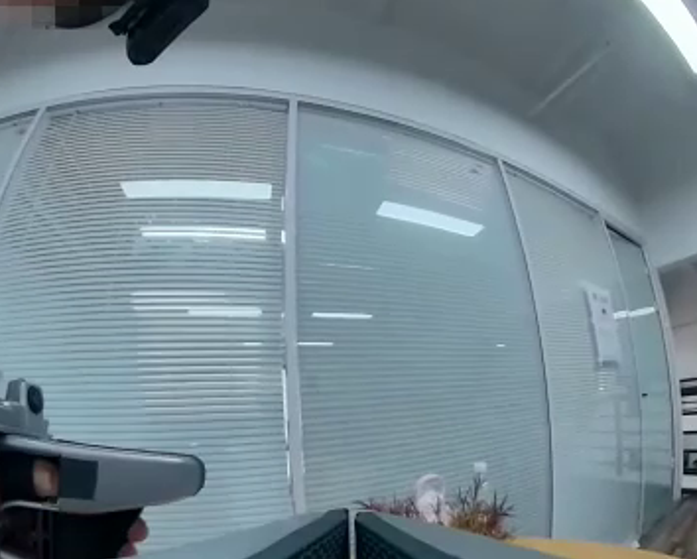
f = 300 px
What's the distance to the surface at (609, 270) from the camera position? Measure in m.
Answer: 1.652 metres
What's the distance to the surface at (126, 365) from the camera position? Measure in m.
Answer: 0.678 metres
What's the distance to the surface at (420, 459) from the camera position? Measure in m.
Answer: 0.800 metres
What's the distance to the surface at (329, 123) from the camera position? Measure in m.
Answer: 1.244 metres
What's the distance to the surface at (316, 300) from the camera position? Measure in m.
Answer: 0.909 metres
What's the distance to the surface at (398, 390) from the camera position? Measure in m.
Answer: 0.872 metres
